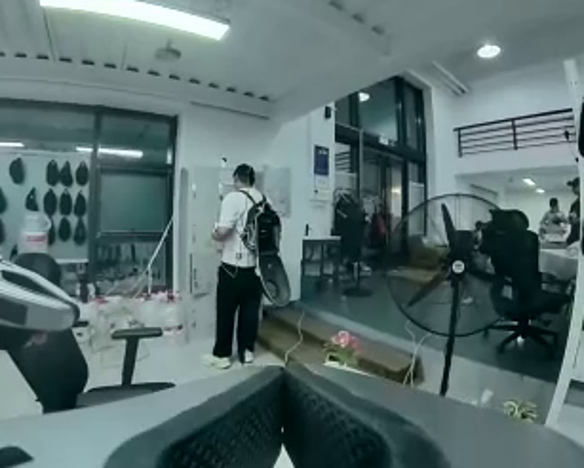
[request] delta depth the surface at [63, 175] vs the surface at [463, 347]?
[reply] 0.48 m
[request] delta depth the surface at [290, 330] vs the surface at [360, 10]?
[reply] 1.06 m
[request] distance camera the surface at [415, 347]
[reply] 2.19 m
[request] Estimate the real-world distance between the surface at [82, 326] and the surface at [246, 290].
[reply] 1.70 m
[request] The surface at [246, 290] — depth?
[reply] 2.36 m
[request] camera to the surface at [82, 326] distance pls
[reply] 2.37 m
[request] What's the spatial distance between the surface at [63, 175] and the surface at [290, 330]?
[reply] 2.92 m
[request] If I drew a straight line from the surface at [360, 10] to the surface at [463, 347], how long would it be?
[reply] 2.79 m
